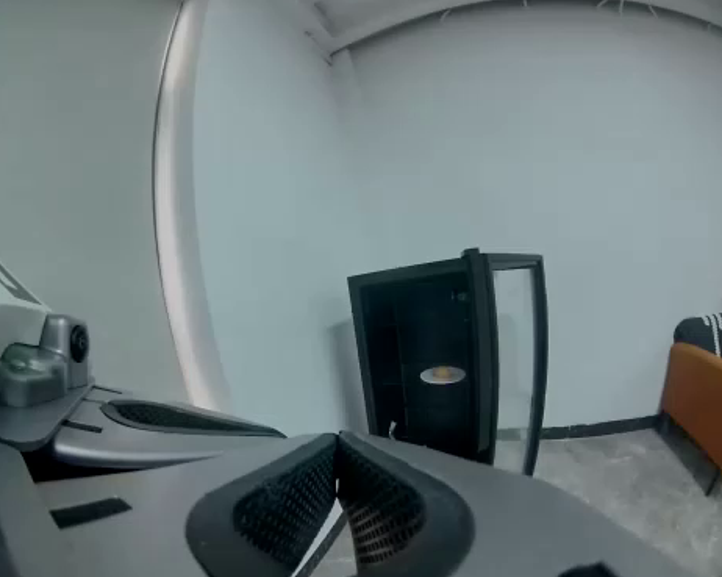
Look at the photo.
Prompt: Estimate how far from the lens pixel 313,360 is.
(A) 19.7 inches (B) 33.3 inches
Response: (B)

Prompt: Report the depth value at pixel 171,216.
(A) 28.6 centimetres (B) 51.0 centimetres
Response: (B)

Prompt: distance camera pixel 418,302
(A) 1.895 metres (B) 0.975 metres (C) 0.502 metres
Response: (B)

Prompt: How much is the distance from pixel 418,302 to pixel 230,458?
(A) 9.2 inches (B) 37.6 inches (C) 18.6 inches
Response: (B)

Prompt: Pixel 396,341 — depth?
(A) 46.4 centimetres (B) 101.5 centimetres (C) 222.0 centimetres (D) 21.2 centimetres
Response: (B)

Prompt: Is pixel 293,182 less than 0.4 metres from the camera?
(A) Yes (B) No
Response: (B)

